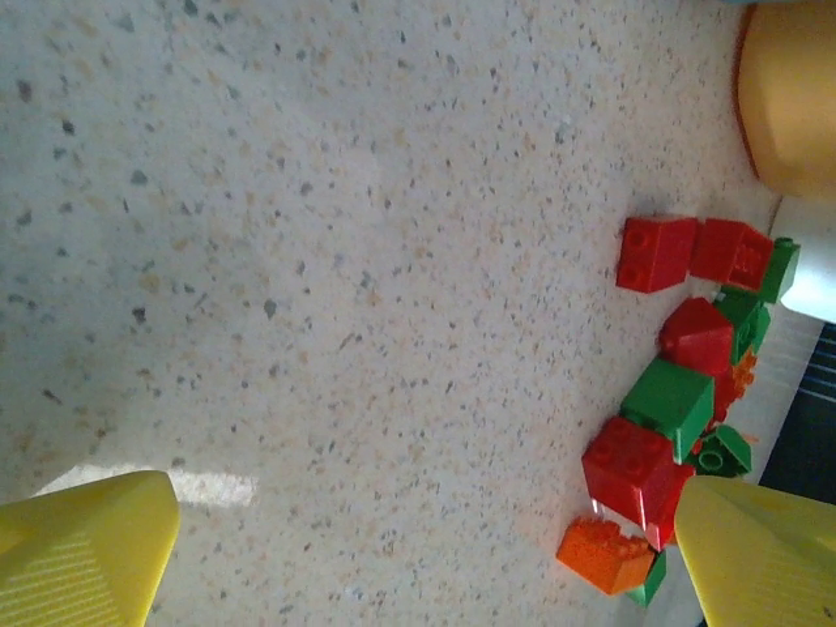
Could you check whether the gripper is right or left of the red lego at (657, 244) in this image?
left
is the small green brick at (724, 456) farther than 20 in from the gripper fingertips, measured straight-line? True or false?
False.
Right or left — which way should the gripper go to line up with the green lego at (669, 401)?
right
